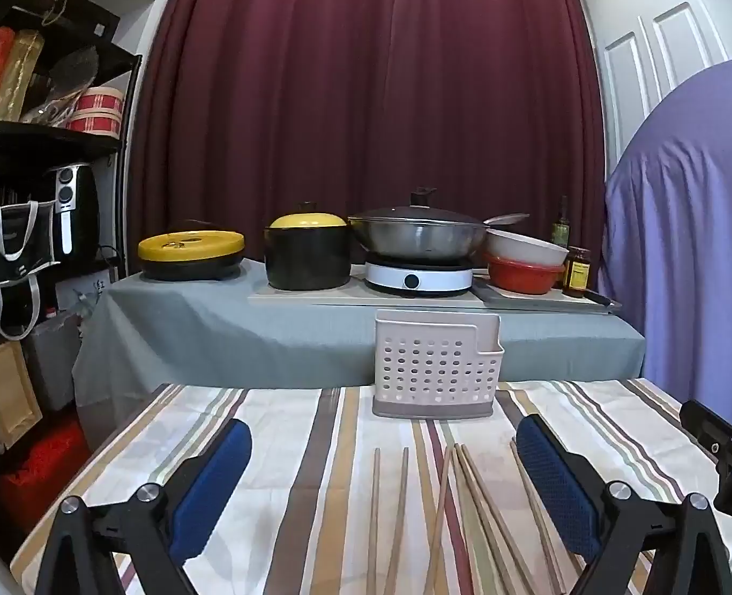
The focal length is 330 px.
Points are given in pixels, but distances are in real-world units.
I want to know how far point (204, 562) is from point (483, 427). It comes to 40 cm.
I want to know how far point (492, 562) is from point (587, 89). It comes to 129 cm.
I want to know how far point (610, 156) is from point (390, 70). It comes to 88 cm.
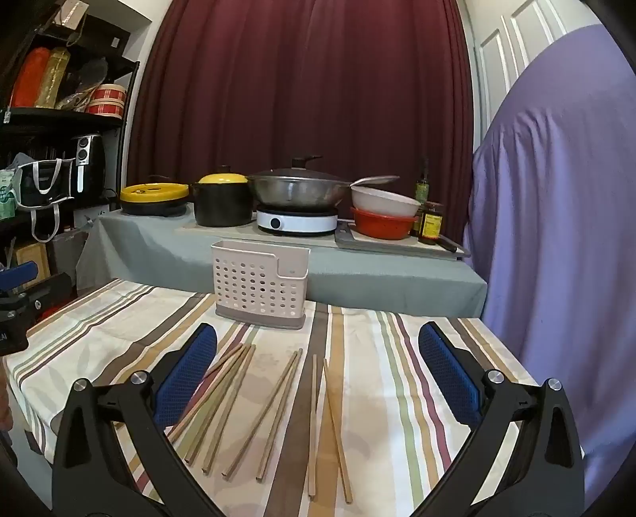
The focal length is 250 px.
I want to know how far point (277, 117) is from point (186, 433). It comes to 118 cm.
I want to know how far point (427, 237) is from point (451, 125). It comes to 51 cm.
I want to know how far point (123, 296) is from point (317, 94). It comes to 105 cm.
